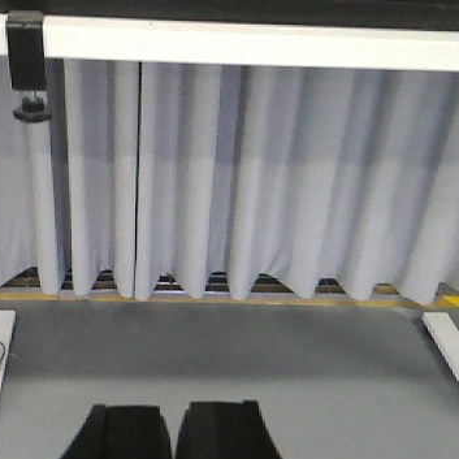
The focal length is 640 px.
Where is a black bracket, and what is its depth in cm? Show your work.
Position in the image: (25, 25)
Edges: (10, 67), (45, 65)
Apparent span = √((45 - 10)² + (67 - 65)²) = 35 px
Physical span ≈ 3.0 cm
Distance from the camera = focal length · physical span / apparent span = 640 · 3.0 / 35 = 54.9 cm
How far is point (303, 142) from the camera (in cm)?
140.9
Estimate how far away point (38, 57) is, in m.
0.55
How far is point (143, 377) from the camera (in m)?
1.40
